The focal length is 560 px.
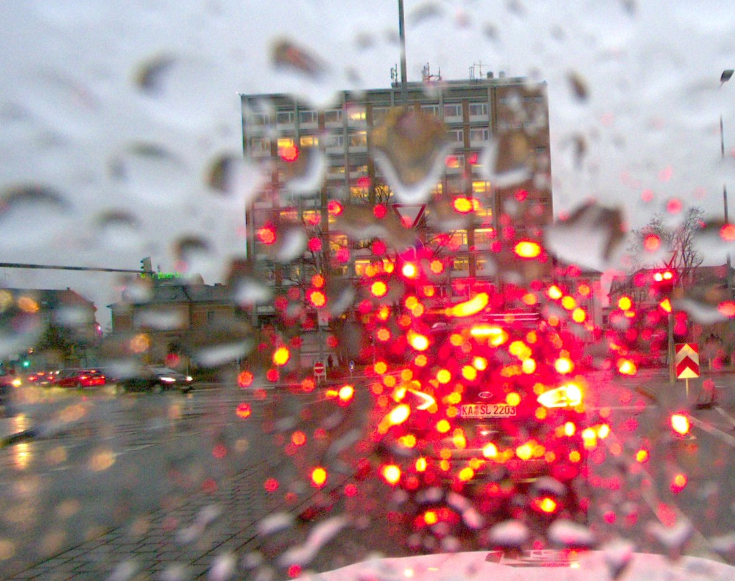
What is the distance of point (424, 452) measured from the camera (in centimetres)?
481

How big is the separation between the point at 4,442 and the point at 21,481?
5.75m

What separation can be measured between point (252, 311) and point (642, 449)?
253 feet

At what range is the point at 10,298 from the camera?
78521mm

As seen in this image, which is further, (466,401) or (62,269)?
(62,269)

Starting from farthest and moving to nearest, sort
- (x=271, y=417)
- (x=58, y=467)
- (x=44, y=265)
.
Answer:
(x=271, y=417), (x=44, y=265), (x=58, y=467)

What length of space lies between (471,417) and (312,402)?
26115 millimetres

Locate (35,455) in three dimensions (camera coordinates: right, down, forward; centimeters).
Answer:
(-529, 278, 1113)

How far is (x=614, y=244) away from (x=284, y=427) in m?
20.3

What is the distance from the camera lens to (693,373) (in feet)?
35.4

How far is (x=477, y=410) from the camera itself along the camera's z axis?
182 inches

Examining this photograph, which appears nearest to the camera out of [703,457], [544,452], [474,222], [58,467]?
[544,452]

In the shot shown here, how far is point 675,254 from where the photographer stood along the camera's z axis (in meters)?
13.9

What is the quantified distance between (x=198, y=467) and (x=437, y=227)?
723 cm

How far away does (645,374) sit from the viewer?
11.3 metres

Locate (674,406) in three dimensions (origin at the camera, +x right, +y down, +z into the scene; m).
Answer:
(6.60, 2.45, 10.84)

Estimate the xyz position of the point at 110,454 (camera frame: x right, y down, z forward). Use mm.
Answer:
(-3881, 2627, 10264)

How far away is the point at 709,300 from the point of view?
13.3 metres

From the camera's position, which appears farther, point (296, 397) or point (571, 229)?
point (296, 397)

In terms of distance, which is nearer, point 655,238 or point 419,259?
point 419,259

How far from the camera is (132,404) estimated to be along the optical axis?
59.9 m

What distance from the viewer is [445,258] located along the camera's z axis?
42.8 ft

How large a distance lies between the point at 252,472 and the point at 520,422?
11.1 feet
